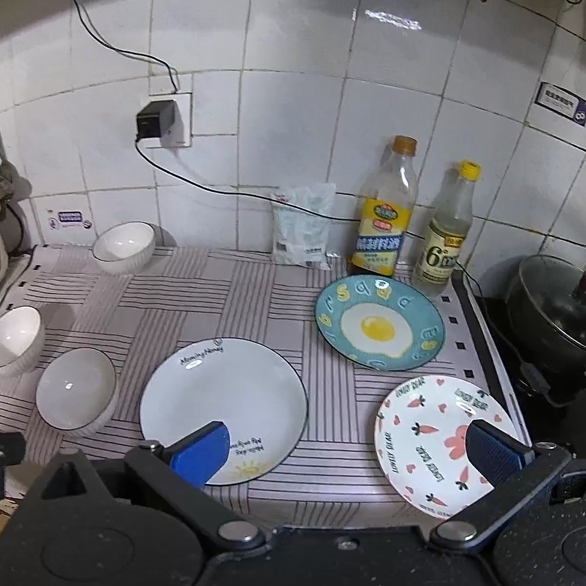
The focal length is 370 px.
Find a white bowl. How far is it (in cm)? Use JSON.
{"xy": [77, 388], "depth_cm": 39.0}
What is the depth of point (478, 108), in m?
0.477
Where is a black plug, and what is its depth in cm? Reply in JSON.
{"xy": [157, 117], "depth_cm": 39.4}
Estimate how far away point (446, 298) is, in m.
0.661
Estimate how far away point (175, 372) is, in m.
0.439
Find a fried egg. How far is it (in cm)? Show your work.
Location: (371, 328)
Edges: (340, 319), (412, 340)
Apparent span = sqrt((412 - 340)^2 + (340 - 319)^2) = 75 px
Actual span ≈ 11.5 cm
Depth = focal length * actual span / apparent span = 370 * 11.5 / 75 = 56.7 cm
